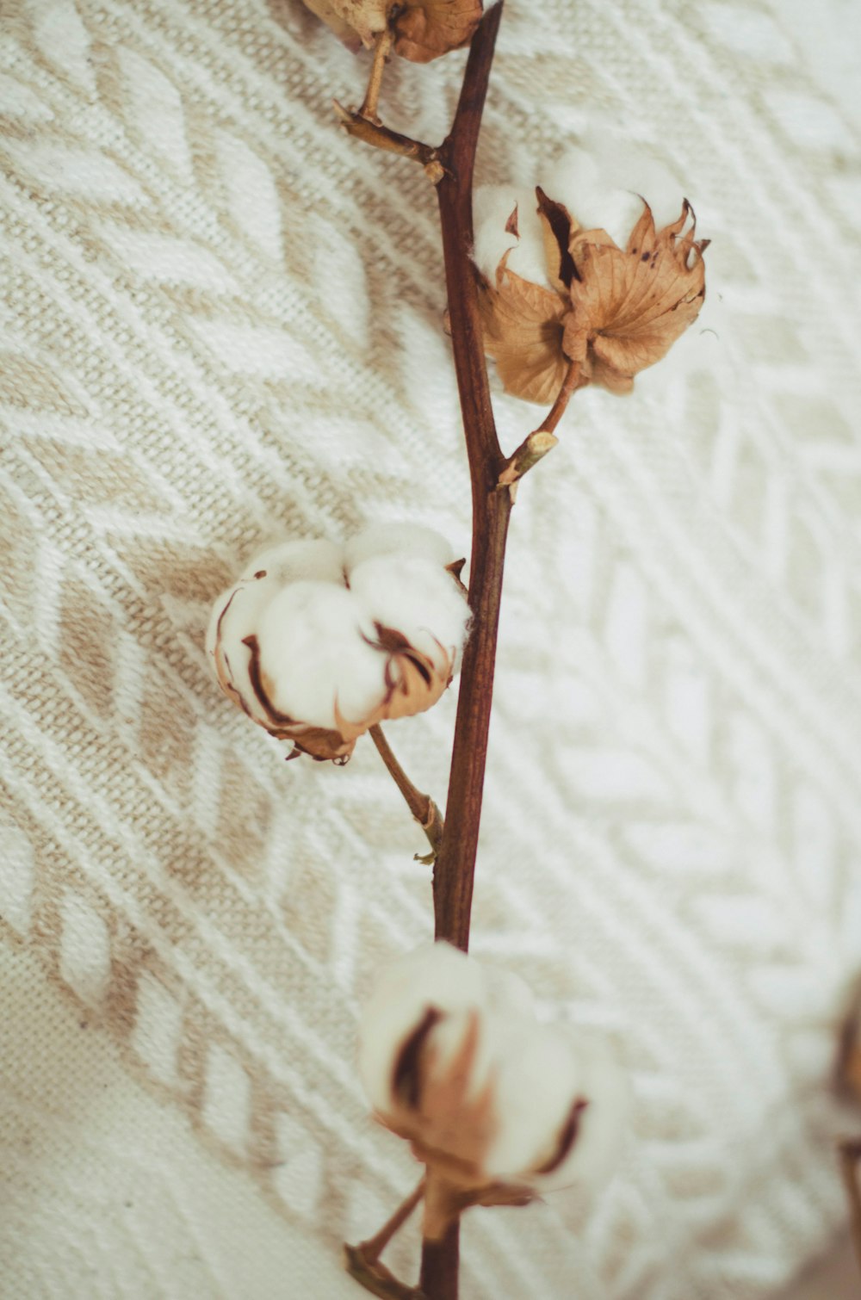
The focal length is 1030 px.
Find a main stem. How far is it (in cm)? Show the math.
Position in the image: (484, 558)
Edges: (456, 1295), (493, 12)
Size in the image = √((493 − 456)² + (1295 − 12)²) = 1284 px
Real size ≈ 24.5 cm
Distance = focal length × real size / size in the image = 1030 × 24.5 / 1284 = 19.7 cm
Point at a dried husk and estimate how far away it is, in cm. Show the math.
Position in the image: (595, 305)
Edges: (488, 354), (706, 244)
Size in the image = √((706 − 488)² + (354 − 244)²) = 244 px
Real size ≈ 4.7 cm
Distance = focal length × real size / size in the image = 1030 × 4.7 / 244 = 19.8 cm
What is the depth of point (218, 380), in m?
0.235
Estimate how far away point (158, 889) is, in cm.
24.7
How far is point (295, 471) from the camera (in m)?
0.241
